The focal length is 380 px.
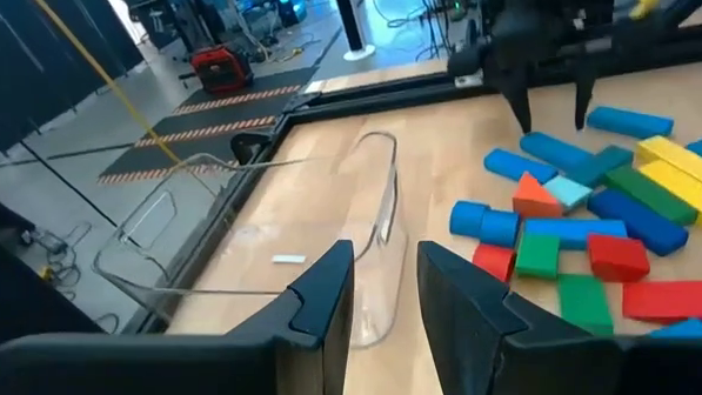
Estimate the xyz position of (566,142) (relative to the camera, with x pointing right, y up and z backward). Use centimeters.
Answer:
(22.7, 5.8, -39.8)

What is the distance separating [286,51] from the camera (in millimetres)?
4324

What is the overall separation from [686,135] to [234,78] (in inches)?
151.06

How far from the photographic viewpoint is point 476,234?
1.141 ft

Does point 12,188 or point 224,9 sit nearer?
point 12,188

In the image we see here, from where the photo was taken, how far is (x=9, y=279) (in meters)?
1.16

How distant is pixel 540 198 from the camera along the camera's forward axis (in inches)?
13.02

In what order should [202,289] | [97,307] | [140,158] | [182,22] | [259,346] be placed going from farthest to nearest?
[182,22], [140,158], [97,307], [202,289], [259,346]

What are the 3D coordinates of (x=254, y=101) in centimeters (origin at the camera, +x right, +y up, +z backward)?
(-84.6, 84.1, -334.1)

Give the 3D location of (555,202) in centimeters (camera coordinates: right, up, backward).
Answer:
(17.4, -0.5, -32.2)

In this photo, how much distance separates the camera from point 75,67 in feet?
15.07

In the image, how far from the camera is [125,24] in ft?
16.00

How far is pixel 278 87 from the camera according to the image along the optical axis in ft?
11.37

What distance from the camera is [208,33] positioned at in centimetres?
420.9

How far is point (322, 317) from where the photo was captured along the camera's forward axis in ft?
0.21

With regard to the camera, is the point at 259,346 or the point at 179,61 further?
the point at 179,61

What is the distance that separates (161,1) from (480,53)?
439.9 cm

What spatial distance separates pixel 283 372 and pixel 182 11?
15.725 ft

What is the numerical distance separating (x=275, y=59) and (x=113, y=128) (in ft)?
6.08

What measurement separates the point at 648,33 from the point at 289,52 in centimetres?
430.7

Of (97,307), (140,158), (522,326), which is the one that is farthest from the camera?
(140,158)

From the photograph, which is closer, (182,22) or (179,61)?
(182,22)

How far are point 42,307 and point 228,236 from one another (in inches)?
47.56
